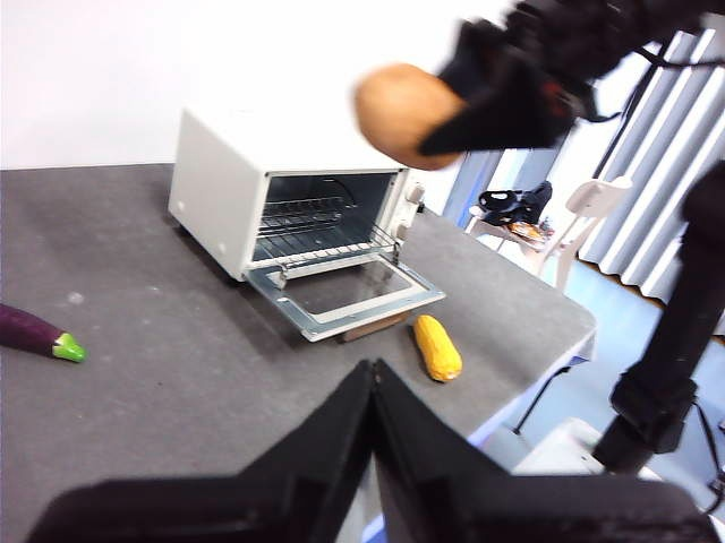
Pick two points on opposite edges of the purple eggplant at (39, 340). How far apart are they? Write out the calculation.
Physical span ≈ 3.2 cm
Edge pixels: (37, 352), (44, 321)
Apparent span = √((44 − 37)² + (352 − 321)²) = 32 px
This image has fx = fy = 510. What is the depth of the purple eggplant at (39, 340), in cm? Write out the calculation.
Depth = focal length × physical span / apparent span = 510 × 3.2 / 32 = 51.0 cm
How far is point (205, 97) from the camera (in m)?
0.990
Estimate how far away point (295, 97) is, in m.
1.145
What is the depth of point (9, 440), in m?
0.454
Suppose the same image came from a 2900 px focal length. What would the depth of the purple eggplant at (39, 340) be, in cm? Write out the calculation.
Depth = focal length × physical span / apparent span = 2900 × 3.2 / 32 = 290.0 cm
